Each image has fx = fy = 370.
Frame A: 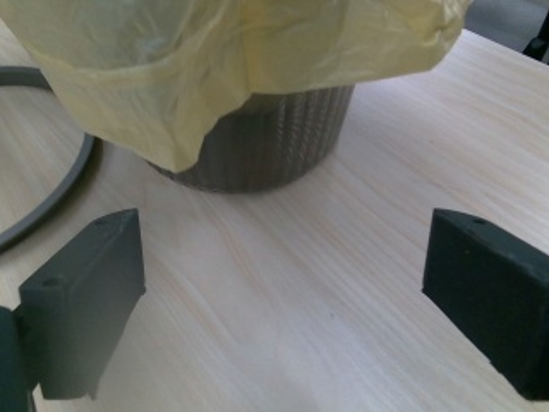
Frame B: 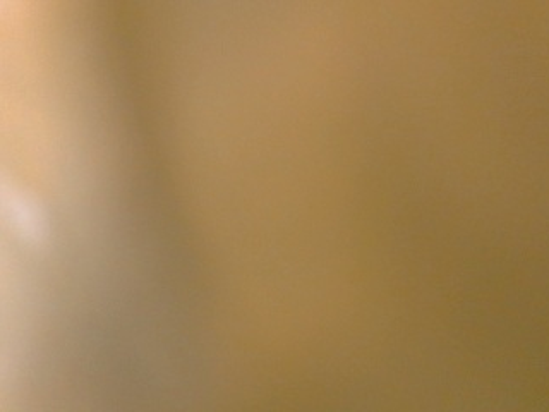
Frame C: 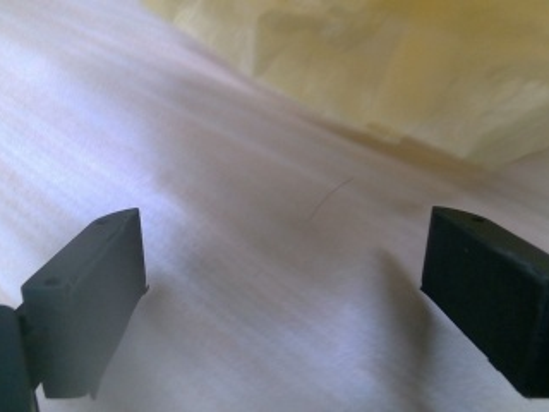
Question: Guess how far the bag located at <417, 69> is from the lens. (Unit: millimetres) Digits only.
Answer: 151

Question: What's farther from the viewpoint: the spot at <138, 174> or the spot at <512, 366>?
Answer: spot at <138, 174>

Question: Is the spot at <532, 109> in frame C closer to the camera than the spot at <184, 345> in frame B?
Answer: nope

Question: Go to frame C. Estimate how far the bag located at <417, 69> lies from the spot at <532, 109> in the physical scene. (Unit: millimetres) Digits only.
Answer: 43

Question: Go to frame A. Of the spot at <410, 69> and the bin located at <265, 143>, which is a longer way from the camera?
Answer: bin located at <265, 143>

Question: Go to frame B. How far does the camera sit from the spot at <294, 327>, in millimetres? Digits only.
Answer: 43

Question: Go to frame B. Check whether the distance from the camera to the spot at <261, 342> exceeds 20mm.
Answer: yep

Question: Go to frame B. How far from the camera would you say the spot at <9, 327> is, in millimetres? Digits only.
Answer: 52

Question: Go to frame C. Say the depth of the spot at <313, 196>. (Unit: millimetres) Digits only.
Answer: 124

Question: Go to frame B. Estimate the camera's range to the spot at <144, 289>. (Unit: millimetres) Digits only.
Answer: 50

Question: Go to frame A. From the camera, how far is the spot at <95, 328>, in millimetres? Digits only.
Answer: 69

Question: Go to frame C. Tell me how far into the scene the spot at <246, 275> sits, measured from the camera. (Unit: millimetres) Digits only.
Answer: 109

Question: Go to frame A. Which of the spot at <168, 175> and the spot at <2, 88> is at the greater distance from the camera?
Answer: spot at <2, 88>

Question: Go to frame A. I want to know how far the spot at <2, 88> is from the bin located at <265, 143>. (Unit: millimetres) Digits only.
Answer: 265

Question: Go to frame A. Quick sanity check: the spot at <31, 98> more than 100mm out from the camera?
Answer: yep

